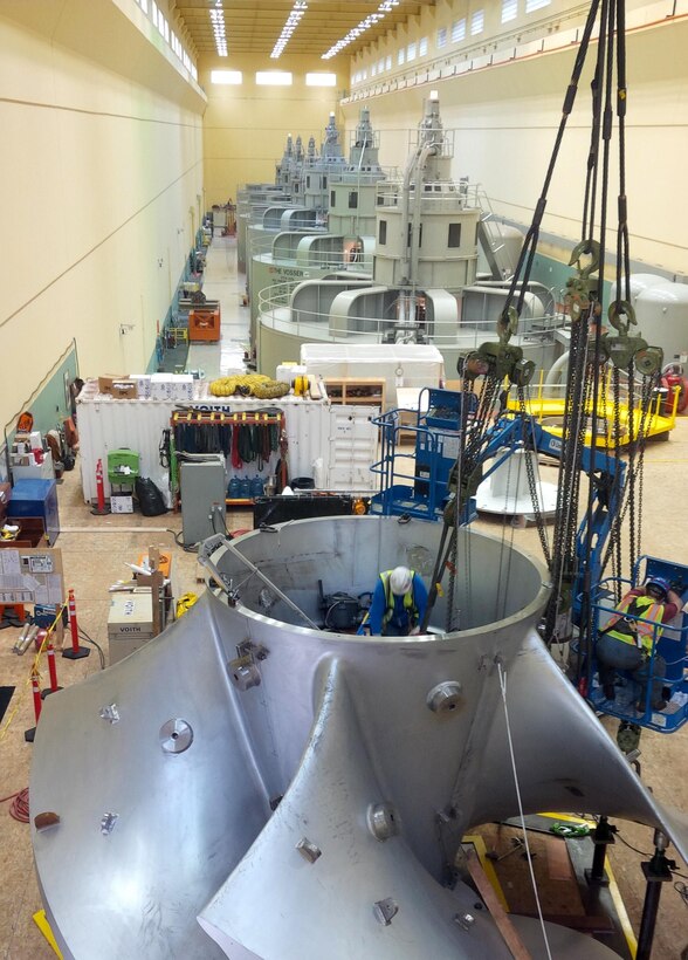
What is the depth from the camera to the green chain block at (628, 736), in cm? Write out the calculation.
Edge pixels: (627, 721), (627, 755)
True span parallel to the image plane ≈ 27.0 cm
Span in the image = 755 − 721 = 34 px
Focal length ≈ 860 px
Depth = focal length × true span / span in the image = 860 × 27.0 / 34 = 682.9 cm
